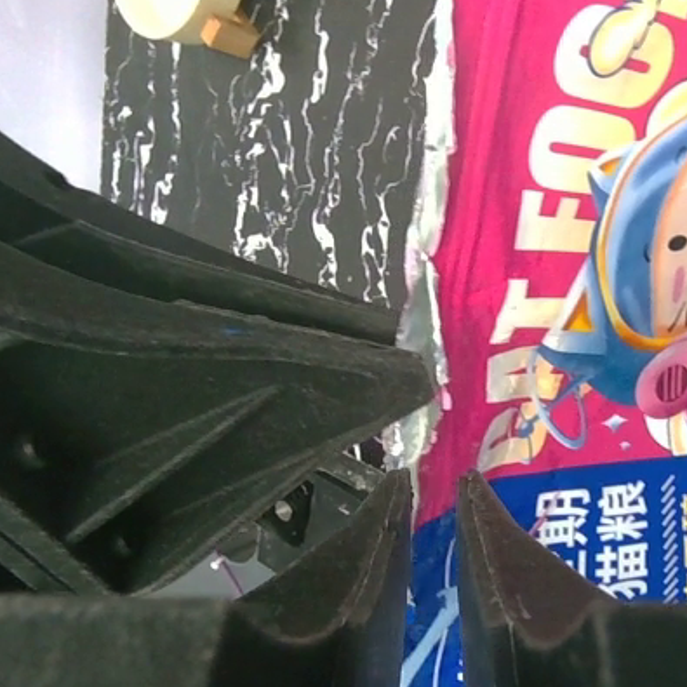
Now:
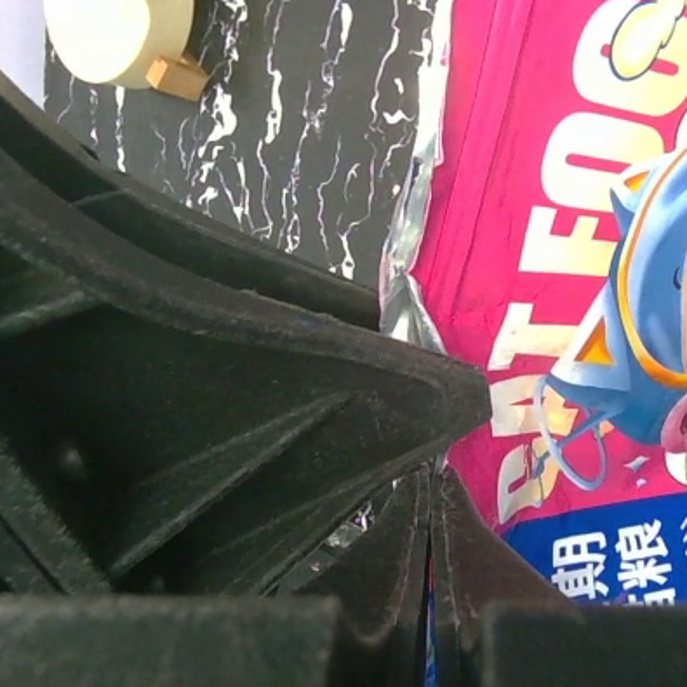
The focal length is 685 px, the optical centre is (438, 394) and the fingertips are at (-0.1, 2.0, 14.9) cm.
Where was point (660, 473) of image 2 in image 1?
[642, 437]
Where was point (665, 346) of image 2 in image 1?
[637, 314]
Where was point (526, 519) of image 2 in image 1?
[513, 473]
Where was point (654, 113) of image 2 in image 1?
[627, 106]
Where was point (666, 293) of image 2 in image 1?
[638, 265]
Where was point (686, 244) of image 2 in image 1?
[653, 221]
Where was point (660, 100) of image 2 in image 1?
[632, 94]
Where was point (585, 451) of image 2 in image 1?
[568, 412]
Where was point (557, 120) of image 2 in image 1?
[541, 113]
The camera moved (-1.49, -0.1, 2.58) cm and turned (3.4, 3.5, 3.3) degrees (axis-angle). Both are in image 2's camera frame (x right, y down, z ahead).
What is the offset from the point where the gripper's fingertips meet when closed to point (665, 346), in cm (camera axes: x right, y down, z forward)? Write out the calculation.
In image 1: (637, 314)
Lens distortion: small
With the camera's turn undone = (637, 314) rotated by (-3.4, -3.5, -3.3) degrees = (588, 346)
Shift in x = 588 - 665 = -77 px
Pixels from centre = 588 - 438 = 150 px
Depth = (focal length * move right - pixels from centre * move ahead) / shift = (685 * (-1.49) - 150 * 2.58) / (-77) = (-1020.65 - 387) / (-77) = -1407.65 / (-77) = 18.3 cm
Right of the camera = (x - centre x) * depth / focal length = (665 - 438) * 18.3 / 685 = 6.1 cm
Down from the camera = (y - centre y) * depth / focal length = (346 - 394) * 18.3 / 685 = -1.3 cm
From the fingertips = (right, down, depth) - fingertips = (6.1, -1.3, 18.3) - (-0.1, 2.0, 14.9) = (6.2, -3.3, 3.4) cm
Would the fingertips close on that exact spot? no
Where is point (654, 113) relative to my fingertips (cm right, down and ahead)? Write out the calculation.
In image 1: (627, 106)
Lens distortion: small
With the camera's turn undone = (627, 106) rotated by (-3.4, -3.5, -3.3) degrees = (564, 148)
Shift in x = 564 - 654 = -90 px
Pixels from centre = 564 - 438 = 126 px
Depth = (focal length * move right - pixels from centre * move ahead) / shift = (685 * (-1.49) - 126 * 2.58) / (-90) = (-1020.65 - 325.08) / (-90) = -1345.73 / (-90) = 15.0 cm
Right of the camera = (x - centre x) * depth / focal length = (654 - 438) * 15.0 / 685 = 4.7 cm
Down from the camera = (y - centre y) * depth / focal length = (113 - 394) * 15.0 / 685 = -6.2 cm
From the fingertips = (right, down, depth) - fingertips = (4.7, -6.2, 15.0) - (-0.1, 2.0, 14.9) = (4.8, -8.2, 0.1) cm
Would the fingertips close on that exact spot? no
